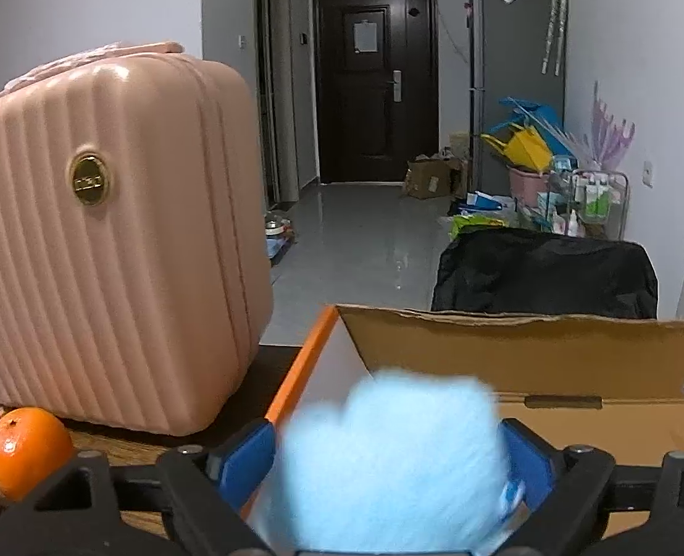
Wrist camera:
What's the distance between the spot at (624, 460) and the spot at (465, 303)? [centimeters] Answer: Roughly 77.4 cm.
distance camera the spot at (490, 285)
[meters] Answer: It's about 1.006 m away.
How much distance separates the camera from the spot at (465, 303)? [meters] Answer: I'd say 0.999 m.
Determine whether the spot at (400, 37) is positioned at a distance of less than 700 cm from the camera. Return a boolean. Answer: True
